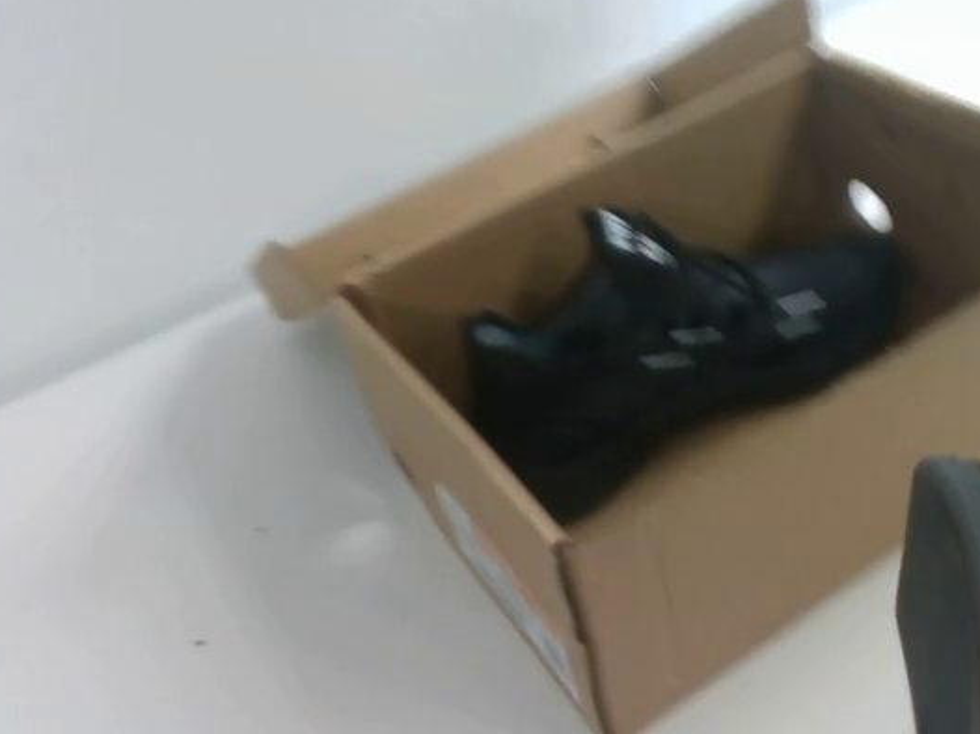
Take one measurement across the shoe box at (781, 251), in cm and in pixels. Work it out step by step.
Actual size ≈ 33.2 cm
Opposite edges: (427, 508), (978, 110)
Size in the image = √((978 - 427)² + (508 - 110)²) = 680 px
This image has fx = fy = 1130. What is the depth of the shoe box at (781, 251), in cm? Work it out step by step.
Depth = focal length · actual size / size in the image = 1130 · 33.2 / 680 = 55.2 cm
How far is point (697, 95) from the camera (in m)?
0.760
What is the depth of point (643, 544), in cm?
39.7
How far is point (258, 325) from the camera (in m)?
0.753
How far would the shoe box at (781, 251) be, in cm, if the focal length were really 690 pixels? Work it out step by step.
Depth = focal length · actual size / size in the image = 690 · 33.2 / 680 = 33.7 cm
